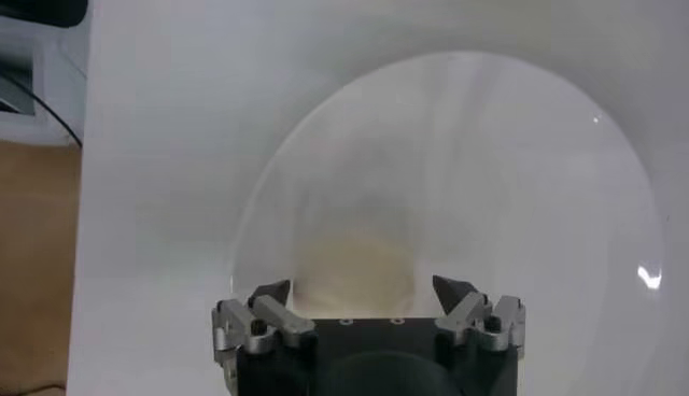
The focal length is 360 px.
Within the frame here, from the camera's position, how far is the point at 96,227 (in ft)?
0.713

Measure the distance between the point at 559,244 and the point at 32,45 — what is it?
3.021ft

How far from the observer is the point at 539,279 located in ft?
0.862

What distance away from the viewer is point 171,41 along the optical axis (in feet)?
0.708

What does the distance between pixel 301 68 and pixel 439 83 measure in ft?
0.287

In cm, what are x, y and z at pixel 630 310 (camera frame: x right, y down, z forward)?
(21.3, 8.2, 26.8)

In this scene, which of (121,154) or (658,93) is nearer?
(121,154)

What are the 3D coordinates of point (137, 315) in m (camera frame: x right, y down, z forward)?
(-0.134, 0.072, 0.224)

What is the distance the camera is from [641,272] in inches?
10.23

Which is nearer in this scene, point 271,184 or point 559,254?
point 271,184

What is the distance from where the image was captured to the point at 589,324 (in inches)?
10.53

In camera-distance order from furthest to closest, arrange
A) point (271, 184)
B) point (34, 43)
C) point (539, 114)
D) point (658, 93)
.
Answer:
point (34, 43) > point (658, 93) > point (539, 114) > point (271, 184)

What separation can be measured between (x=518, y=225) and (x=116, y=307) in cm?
27.5

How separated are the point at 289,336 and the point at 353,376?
34 millimetres

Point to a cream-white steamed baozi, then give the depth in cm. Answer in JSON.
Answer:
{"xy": [350, 269], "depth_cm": 25.4}

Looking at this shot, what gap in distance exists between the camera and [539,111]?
0.771ft

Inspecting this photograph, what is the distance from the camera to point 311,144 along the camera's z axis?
213 millimetres

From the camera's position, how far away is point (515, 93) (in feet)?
0.751
